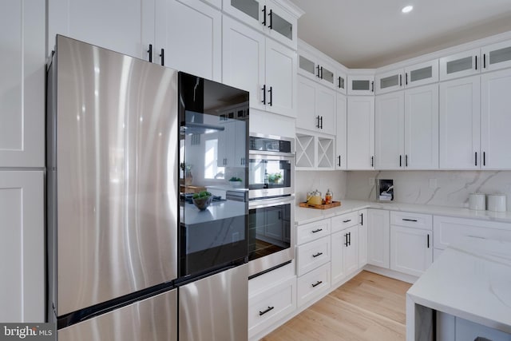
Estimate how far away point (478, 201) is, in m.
2.955
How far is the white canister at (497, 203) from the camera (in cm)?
281.4
